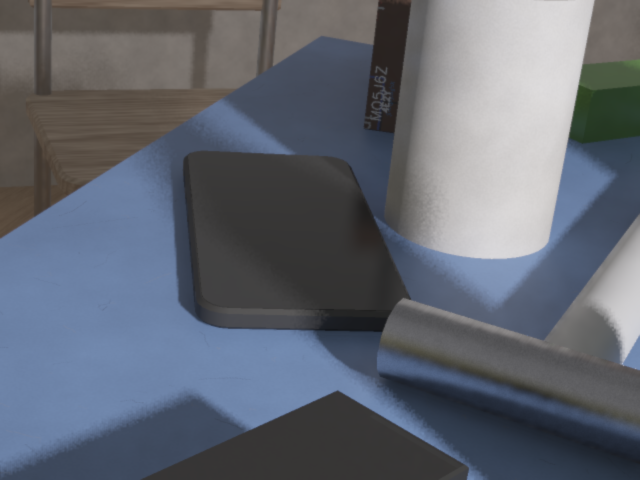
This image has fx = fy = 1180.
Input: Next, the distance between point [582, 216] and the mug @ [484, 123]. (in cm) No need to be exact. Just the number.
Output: 10
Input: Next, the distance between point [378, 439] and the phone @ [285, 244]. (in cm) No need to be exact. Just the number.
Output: 18
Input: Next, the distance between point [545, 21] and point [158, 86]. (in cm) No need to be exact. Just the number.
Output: 240
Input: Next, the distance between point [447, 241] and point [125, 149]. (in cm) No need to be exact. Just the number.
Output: 130
